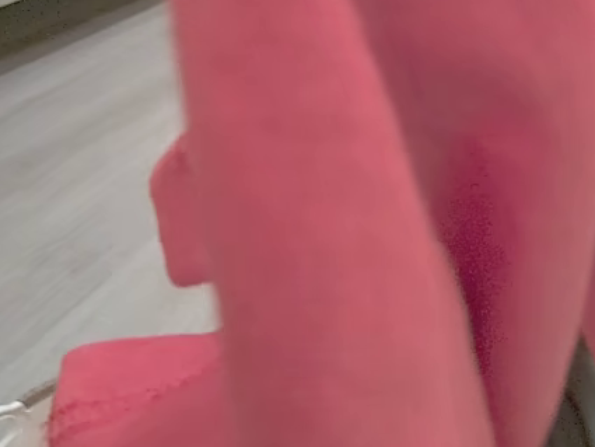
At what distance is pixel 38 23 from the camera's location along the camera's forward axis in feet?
6.02

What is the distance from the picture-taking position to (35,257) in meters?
1.07

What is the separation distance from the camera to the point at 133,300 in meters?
0.98

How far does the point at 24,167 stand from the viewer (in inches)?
50.04

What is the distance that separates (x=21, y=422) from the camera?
2.126 ft

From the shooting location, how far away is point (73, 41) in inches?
67.37

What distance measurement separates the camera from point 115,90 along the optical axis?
1491 mm
